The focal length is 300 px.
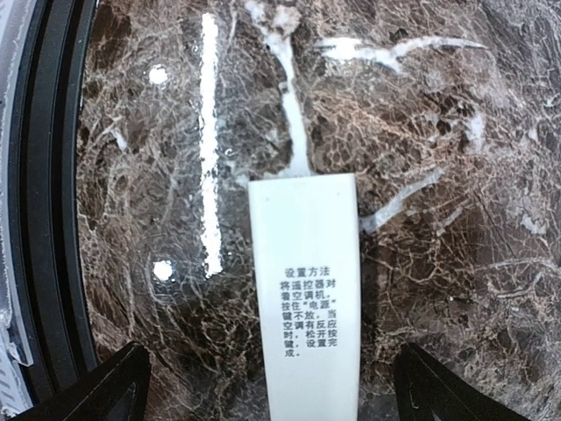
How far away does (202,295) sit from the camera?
109 mm

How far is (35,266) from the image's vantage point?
4.75 inches

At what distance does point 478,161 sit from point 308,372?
0.312 feet

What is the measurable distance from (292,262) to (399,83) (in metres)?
0.07

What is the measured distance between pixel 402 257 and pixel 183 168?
0.09 m

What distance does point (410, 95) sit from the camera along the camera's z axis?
9.7 cm

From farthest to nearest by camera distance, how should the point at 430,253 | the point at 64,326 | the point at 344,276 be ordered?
the point at 64,326
the point at 430,253
the point at 344,276

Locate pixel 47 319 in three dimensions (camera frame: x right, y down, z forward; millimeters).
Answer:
(-118, 57, 121)

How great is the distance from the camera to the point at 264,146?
10.4 cm

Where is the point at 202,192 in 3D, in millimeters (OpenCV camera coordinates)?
(-26, -7, 108)

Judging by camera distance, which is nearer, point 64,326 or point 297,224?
point 297,224

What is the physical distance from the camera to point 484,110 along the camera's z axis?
0.303 feet

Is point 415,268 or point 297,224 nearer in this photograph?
point 297,224

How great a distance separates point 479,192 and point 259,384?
0.11 meters

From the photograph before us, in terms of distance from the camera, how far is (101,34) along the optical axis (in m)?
0.11

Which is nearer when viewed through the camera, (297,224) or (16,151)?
(297,224)

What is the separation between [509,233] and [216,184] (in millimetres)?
116

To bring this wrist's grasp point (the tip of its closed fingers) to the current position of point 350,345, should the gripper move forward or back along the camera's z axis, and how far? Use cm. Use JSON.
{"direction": "back", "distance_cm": 1.7}

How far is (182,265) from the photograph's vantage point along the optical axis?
110 millimetres

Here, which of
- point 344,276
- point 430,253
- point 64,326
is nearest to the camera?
point 344,276

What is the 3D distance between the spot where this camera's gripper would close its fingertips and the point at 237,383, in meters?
0.03

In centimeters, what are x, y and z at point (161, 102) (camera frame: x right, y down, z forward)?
(-4.4, -4.3, 10.9)

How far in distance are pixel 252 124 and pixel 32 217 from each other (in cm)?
12.1

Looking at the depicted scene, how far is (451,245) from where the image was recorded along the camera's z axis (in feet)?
0.32

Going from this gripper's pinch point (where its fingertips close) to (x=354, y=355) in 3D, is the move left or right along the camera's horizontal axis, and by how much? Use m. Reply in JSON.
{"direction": "right", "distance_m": 0.023}

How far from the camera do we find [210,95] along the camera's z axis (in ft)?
0.35

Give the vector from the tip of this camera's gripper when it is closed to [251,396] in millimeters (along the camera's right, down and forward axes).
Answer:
(-9, 25, 15)
